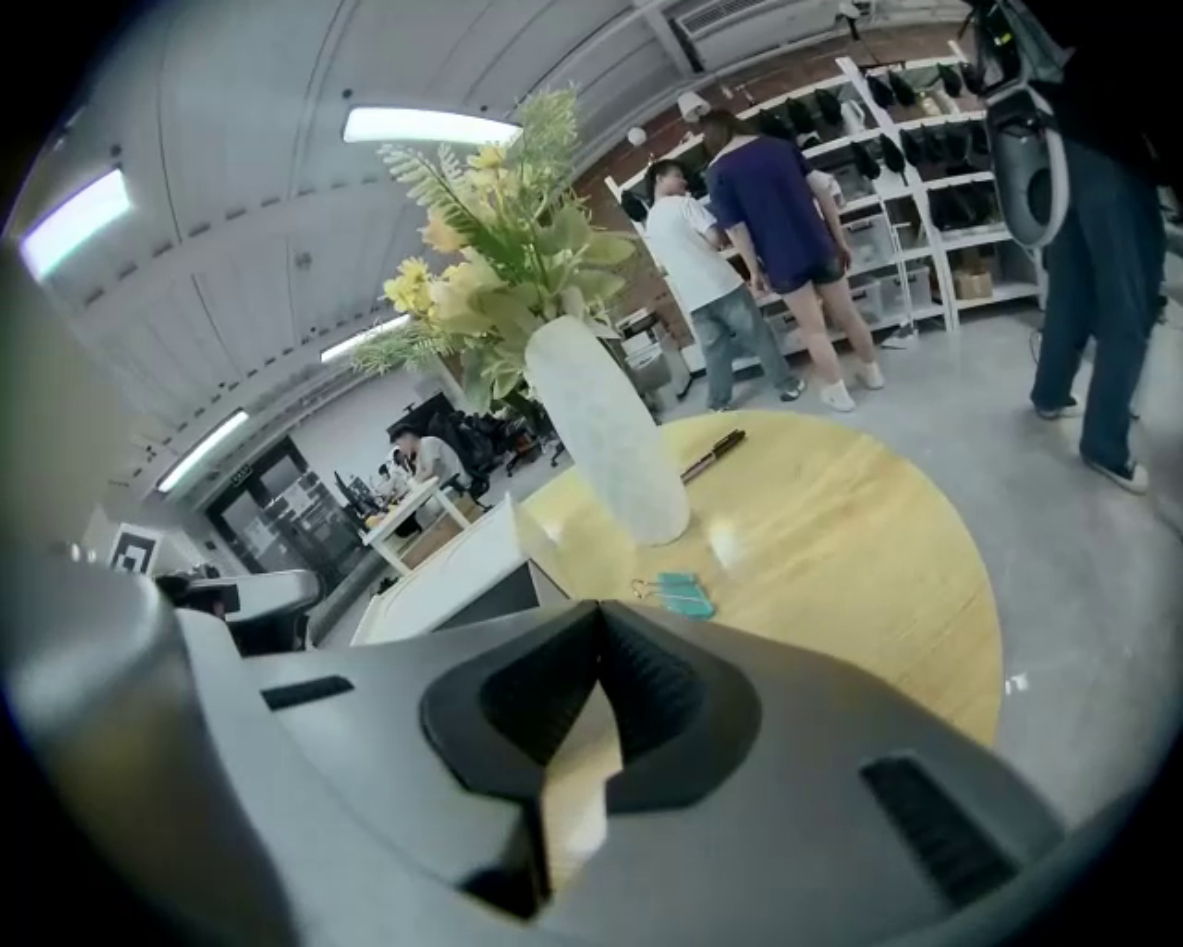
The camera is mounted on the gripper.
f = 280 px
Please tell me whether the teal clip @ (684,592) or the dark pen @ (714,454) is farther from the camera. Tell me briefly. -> Probably the dark pen.
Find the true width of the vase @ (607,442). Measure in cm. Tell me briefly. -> Approximately 6.7 centimeters.
